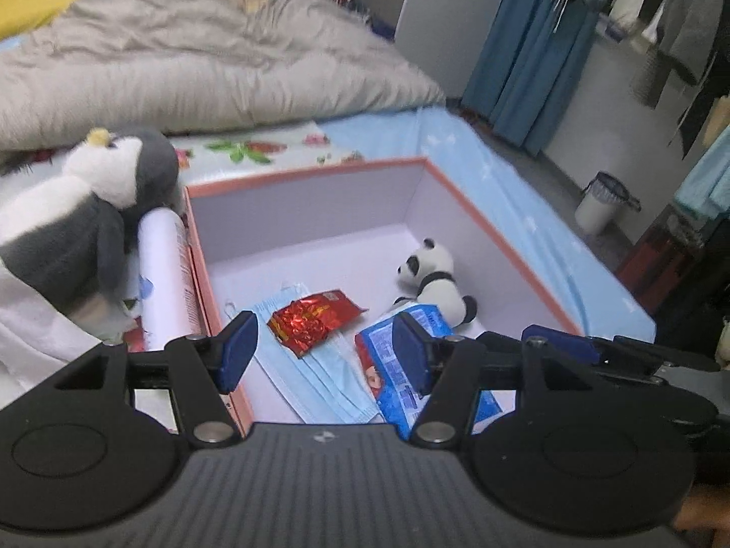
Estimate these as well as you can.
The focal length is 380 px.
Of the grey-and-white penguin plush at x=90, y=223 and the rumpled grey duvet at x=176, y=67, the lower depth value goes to the grey-and-white penguin plush.
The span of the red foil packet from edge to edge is 5 cm.
